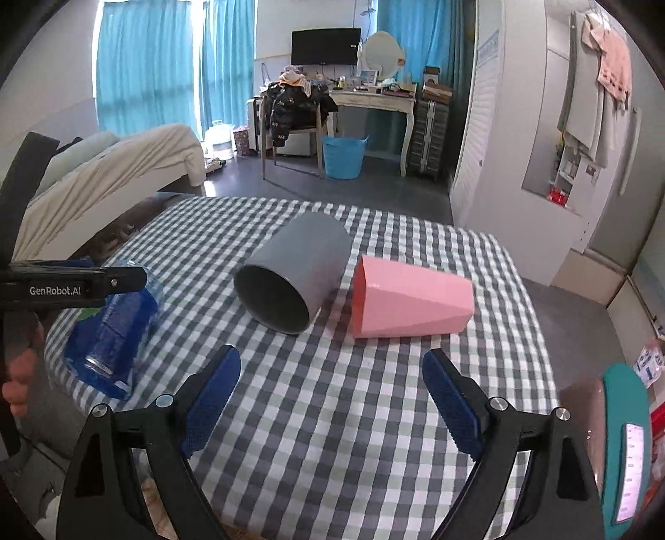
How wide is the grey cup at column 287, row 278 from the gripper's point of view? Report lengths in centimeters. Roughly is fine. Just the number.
6

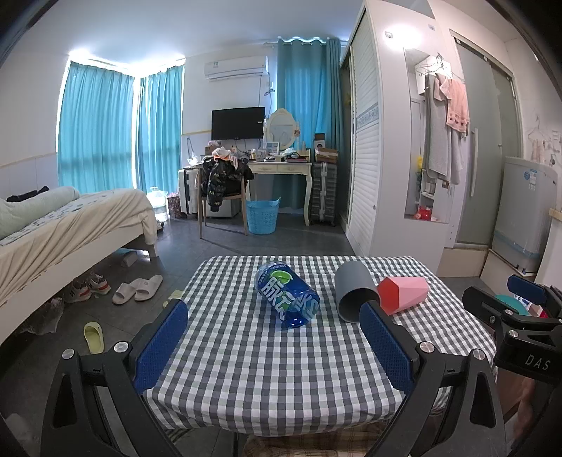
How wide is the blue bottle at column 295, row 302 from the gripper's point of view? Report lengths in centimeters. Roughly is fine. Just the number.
6

